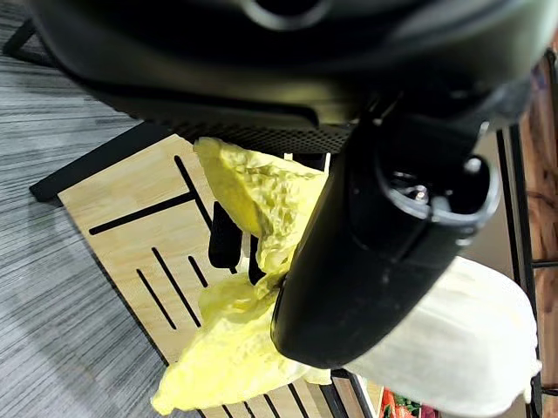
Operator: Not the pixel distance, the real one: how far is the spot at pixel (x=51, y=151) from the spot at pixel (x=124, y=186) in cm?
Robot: 36.4 centimeters
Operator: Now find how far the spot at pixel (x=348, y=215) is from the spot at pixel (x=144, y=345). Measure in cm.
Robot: 96.9 centimeters
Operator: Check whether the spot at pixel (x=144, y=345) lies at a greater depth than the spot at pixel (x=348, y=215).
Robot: yes
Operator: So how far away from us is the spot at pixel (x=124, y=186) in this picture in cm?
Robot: 56.6 centimeters
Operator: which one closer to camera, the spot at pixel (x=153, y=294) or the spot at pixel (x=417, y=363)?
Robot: the spot at pixel (x=417, y=363)
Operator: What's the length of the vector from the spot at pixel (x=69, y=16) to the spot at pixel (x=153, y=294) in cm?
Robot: 76.3 centimeters
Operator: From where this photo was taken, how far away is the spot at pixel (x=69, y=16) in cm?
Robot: 4.1 centimeters
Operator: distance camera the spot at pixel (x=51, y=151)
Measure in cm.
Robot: 72.8 centimeters
